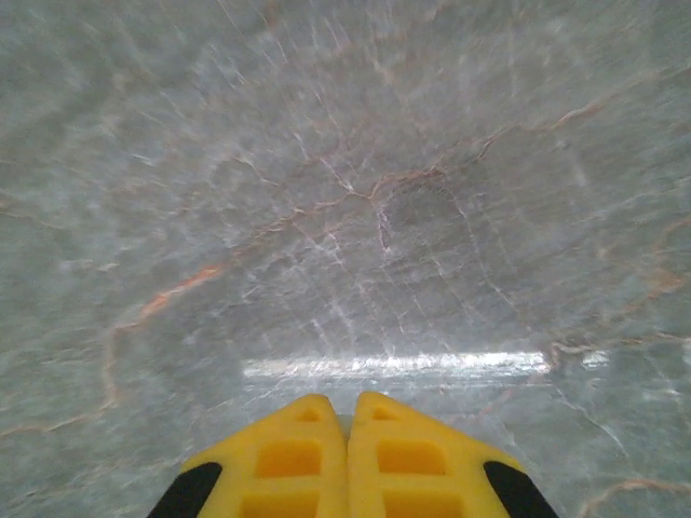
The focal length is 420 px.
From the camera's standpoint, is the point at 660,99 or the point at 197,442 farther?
the point at 197,442

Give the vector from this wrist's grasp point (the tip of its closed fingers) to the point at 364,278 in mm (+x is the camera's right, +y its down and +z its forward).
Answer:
(6, -25, 91)

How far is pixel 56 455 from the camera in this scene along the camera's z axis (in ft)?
0.82

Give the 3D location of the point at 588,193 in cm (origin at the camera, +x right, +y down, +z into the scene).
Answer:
(9.0, -2.3, 15.8)

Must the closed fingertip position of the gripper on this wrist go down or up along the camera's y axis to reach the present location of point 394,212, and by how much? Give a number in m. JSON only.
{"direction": "up", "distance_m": 0.053}

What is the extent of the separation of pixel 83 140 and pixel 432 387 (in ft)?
0.67

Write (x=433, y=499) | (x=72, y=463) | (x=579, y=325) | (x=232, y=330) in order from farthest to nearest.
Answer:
(x=72, y=463) > (x=232, y=330) > (x=579, y=325) > (x=433, y=499)

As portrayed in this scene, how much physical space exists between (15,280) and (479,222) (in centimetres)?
24.5

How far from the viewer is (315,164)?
180 millimetres

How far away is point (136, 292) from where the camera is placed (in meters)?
0.21

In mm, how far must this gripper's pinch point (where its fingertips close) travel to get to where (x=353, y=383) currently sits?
105

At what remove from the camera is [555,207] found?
6.38 inches

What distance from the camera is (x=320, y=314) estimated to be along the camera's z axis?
0.632ft

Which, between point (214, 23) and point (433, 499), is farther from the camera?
point (214, 23)

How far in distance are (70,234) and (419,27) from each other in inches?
7.68

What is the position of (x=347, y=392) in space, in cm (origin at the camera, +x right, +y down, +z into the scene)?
(-0.1, 6.4, 19.7)

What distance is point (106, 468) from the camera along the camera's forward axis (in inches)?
9.53

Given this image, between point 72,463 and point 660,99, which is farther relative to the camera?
point 72,463

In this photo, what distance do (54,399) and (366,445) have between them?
9.82 inches

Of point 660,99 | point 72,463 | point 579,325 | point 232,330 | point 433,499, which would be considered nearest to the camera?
point 433,499

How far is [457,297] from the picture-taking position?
177 millimetres

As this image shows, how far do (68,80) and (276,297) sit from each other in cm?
14.3

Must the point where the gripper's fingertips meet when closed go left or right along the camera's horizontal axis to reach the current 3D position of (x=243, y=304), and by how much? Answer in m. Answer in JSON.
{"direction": "left", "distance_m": 0.051}

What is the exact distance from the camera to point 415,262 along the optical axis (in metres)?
0.18

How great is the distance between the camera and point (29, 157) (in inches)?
8.35

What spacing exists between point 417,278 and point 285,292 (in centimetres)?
6.1

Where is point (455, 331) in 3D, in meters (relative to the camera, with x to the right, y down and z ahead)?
(0.045, 0.033, 0.180)
